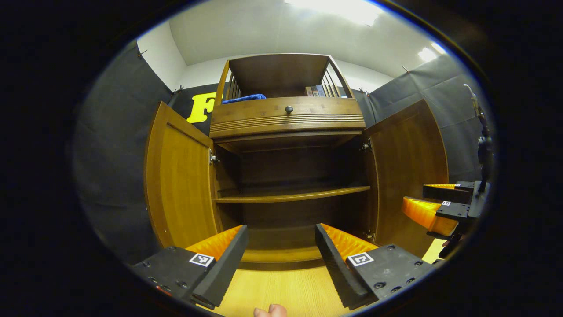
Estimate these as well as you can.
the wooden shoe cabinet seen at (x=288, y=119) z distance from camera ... 460 millimeters
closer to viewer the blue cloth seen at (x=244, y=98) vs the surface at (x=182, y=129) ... The surface at (x=182, y=129)
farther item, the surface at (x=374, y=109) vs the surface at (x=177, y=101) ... The surface at (x=374, y=109)
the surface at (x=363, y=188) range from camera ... 423 millimeters
